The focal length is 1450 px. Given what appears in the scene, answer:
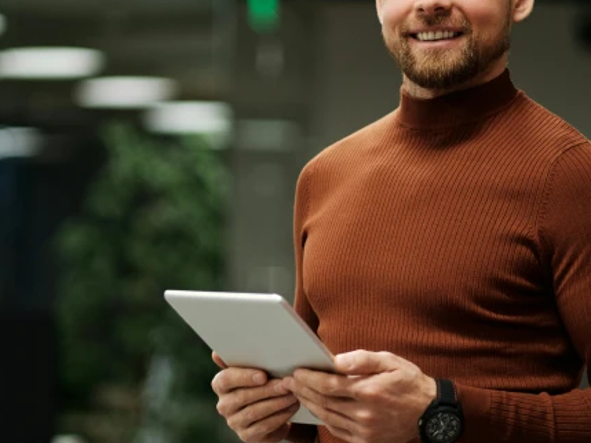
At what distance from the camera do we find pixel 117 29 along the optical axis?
8458 millimetres

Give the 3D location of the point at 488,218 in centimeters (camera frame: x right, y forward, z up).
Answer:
(22, 164, 0)

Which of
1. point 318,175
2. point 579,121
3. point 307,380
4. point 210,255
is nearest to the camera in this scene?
point 307,380

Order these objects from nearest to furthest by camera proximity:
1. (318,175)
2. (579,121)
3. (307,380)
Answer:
(307,380)
(318,175)
(579,121)

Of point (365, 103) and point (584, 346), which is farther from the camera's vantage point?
point (365, 103)

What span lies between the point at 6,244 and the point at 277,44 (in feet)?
6.37

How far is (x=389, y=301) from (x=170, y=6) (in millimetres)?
6916

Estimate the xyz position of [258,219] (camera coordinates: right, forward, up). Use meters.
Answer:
(-0.20, 7.76, 0.01)

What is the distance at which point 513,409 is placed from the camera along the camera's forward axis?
1542mm

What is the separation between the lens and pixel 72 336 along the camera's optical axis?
7.92 m

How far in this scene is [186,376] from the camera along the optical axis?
293 inches

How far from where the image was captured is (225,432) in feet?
25.0

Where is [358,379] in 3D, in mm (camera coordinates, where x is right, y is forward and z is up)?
(66, 1505, -164)

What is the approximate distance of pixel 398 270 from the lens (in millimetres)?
1674

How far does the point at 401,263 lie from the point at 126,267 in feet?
20.9

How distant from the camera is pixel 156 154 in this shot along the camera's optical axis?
314 inches

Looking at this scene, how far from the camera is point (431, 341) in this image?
1.64 meters

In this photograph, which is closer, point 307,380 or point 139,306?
point 307,380

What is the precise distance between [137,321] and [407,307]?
6.27m

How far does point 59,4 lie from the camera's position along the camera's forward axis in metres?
8.43

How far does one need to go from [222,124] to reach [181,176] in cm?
60

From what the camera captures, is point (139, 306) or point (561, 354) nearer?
point (561, 354)

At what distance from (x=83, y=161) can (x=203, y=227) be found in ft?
3.53
